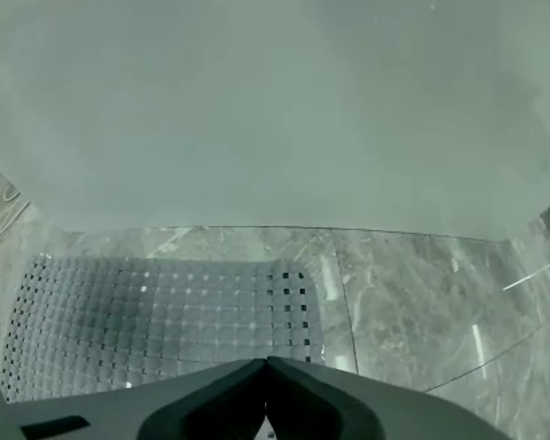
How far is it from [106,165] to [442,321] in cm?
68.1

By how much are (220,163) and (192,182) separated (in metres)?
0.058

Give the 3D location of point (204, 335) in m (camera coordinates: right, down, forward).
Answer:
(-0.110, 0.173, 0.266)

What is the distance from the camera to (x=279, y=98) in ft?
0.788

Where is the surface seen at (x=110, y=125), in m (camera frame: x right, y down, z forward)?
(-0.228, -0.143, 0.231)

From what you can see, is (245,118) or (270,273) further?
(270,273)

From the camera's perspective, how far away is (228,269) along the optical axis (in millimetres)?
336

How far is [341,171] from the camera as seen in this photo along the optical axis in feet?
1.054

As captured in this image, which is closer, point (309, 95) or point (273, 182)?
point (309, 95)

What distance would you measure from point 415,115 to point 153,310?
501mm

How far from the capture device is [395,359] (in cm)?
26.6

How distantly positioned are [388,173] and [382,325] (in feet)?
0.873

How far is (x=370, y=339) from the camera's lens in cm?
28.5

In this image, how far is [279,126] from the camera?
266 millimetres

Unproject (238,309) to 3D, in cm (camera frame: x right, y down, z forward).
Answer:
(-5.8, 14.2, 29.7)

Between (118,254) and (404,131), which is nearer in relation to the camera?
(404,131)

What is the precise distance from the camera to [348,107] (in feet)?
0.818

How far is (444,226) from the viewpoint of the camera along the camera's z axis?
1.368ft

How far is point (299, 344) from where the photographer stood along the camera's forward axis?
0.893 ft

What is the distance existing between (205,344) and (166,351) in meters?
0.063

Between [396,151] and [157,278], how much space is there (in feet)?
1.476
